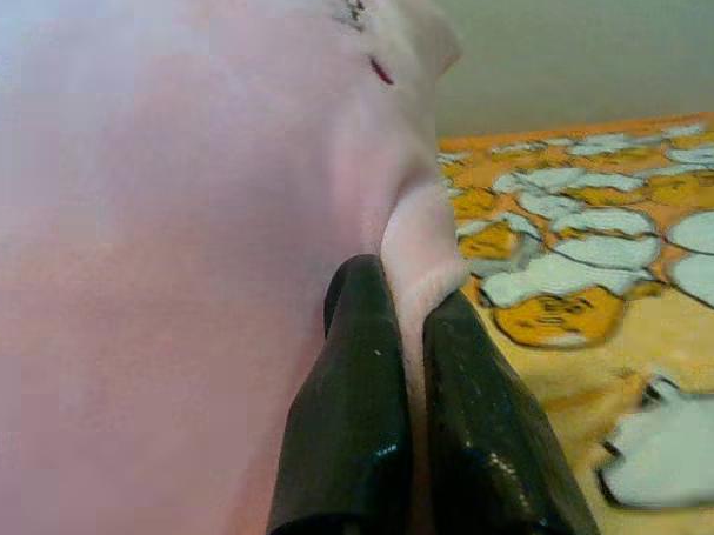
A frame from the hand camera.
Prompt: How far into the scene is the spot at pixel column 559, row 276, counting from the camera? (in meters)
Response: 0.569 m

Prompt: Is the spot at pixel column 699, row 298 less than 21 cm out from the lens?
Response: Nope

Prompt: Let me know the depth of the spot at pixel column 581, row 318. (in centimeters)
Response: 48.2 cm

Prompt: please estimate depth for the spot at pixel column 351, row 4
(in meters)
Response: 0.147 m

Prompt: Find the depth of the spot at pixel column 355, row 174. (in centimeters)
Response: 11.0 cm

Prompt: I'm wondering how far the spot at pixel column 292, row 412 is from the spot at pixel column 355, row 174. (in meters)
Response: 0.061 m

